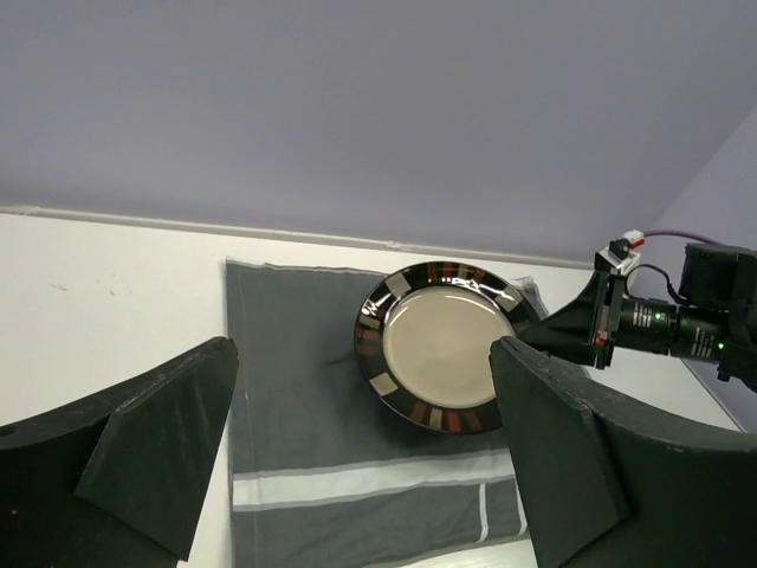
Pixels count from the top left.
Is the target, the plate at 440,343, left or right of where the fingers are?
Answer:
right
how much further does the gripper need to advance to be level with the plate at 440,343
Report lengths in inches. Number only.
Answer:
8.4
